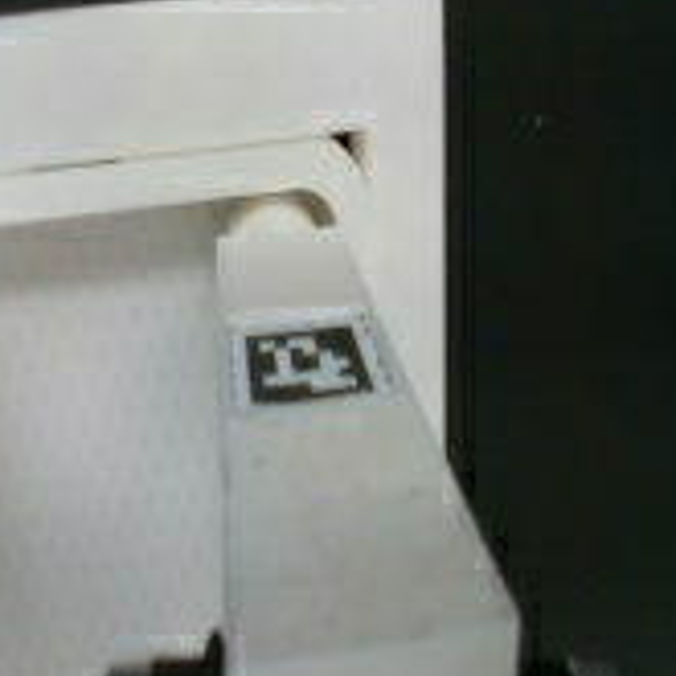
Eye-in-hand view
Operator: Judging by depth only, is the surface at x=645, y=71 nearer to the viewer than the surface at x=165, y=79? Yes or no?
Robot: No.
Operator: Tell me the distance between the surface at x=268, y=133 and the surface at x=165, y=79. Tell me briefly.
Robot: It comes to 2.6 centimeters.
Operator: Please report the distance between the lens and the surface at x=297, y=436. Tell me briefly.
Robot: About 9.6 centimeters from the camera.
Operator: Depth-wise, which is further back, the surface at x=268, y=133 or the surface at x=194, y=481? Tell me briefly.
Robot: I think the surface at x=194, y=481.
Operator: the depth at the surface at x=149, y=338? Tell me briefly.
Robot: Looks like 19.3 centimeters.
